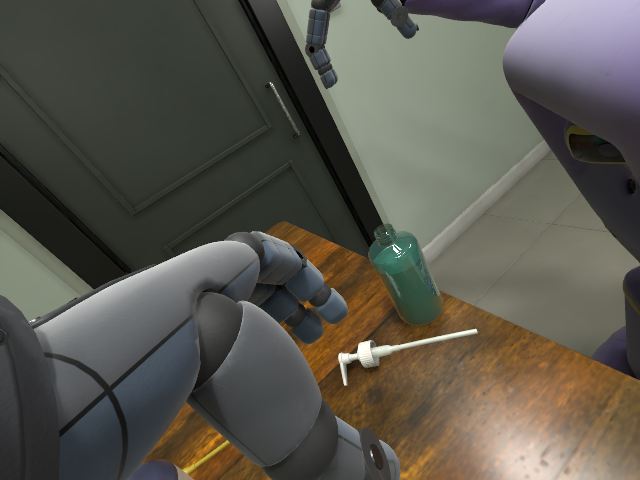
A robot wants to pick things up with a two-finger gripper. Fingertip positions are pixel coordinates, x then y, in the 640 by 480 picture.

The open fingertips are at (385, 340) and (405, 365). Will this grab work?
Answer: Yes

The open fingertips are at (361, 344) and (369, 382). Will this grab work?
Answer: Yes

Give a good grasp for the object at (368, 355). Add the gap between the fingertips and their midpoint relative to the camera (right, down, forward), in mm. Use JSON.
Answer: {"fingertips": [[377, 376], [381, 343]], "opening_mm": 48, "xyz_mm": [76, 153, 372]}

